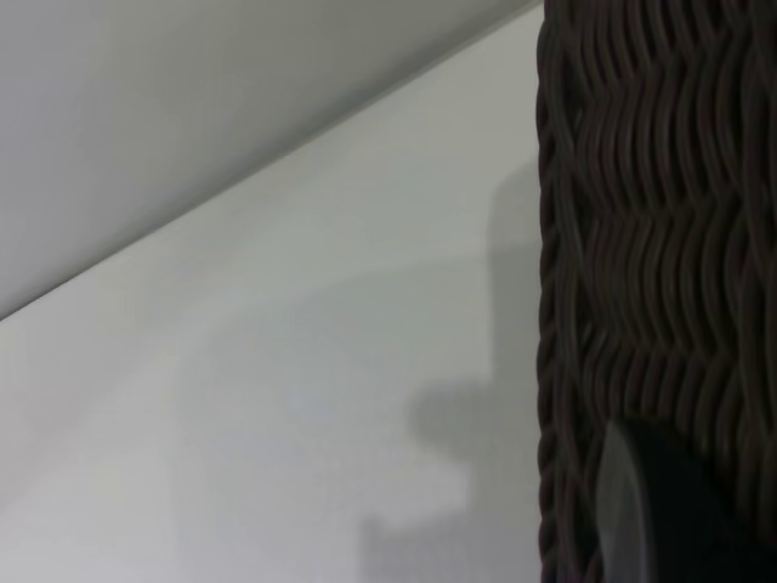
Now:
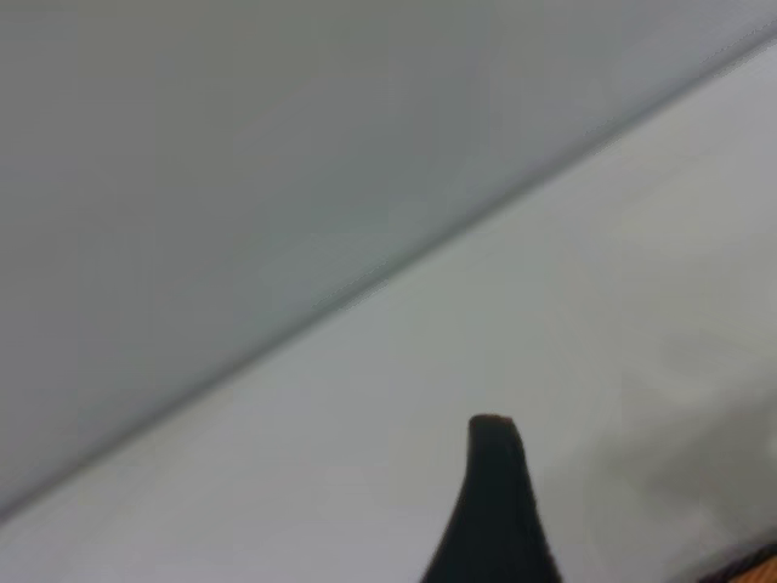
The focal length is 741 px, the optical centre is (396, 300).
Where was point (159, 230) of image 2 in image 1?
out of view
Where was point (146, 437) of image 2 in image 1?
[235, 226]
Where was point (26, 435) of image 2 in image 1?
[94, 214]
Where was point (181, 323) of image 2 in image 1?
[269, 74]
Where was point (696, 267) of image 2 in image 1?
out of view
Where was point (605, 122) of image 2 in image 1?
out of view
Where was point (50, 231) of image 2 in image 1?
out of view
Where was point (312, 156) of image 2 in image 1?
out of view
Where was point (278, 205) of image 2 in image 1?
out of view
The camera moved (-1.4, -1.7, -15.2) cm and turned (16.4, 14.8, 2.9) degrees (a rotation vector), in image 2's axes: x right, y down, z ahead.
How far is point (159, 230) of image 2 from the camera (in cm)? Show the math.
Same point in image 1: out of view, so can't triangulate
Depth by eye ≈ 44.8 cm
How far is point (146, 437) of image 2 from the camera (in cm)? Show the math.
Same point in image 1: (235, 226)
Lens distortion: small
With the camera's turn undone = (235, 226) rotated by (-16.4, -14.8, -2.9) degrees = (14, 459)
Disparity in x = 14 − 146 = -132 px
Pixels from centre = 14 − 396 = -382 px
Depth = (focal length × move right − pixels from centre × move ahead) / disparity = (741 × (-1.4) − (-382) × (-15.2)) / (-132) = (-1037.4 − 5806.4) / (-132) = -6843.8 / (-132) = 51.8 cm
